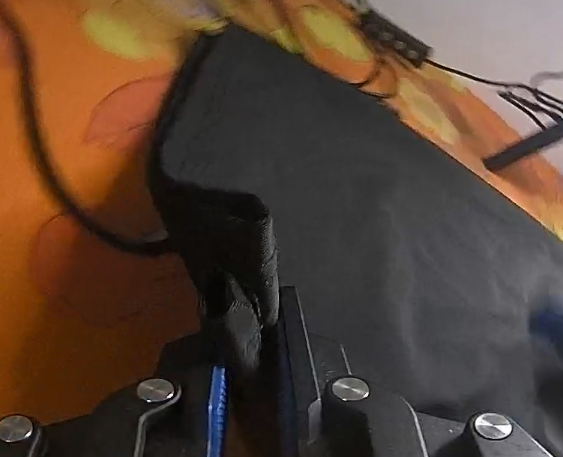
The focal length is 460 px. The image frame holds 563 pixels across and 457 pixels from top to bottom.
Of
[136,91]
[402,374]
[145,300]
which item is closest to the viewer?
[145,300]

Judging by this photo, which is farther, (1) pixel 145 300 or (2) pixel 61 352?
(1) pixel 145 300

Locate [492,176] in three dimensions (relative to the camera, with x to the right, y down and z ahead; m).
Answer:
(0.177, -0.040, 0.355)

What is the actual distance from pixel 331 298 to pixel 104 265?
0.084 metres

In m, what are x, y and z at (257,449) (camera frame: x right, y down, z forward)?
(-0.006, 0.066, 0.125)

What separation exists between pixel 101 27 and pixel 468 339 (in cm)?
23.5

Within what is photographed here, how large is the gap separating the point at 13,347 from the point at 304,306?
100 millimetres

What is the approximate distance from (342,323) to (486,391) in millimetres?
83

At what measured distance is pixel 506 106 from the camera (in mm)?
464

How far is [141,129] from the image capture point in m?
0.179

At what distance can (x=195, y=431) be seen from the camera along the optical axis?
0.074 m

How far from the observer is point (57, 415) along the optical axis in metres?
0.108

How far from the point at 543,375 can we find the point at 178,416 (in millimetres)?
213

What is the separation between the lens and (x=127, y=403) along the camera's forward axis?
0.244ft

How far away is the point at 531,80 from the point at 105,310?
0.483 meters

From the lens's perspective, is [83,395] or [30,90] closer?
[83,395]

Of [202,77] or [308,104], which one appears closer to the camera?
[202,77]

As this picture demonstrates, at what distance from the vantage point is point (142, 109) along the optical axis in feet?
0.611

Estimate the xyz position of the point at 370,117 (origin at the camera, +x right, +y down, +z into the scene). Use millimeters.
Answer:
(54, -66, 266)

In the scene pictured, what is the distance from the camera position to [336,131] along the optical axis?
24.0cm

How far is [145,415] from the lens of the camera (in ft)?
0.237

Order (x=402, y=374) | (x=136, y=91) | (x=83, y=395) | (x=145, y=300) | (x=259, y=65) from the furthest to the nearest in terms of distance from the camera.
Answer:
(x=259, y=65) → (x=136, y=91) → (x=402, y=374) → (x=145, y=300) → (x=83, y=395)

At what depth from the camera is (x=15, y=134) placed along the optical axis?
14.6 cm
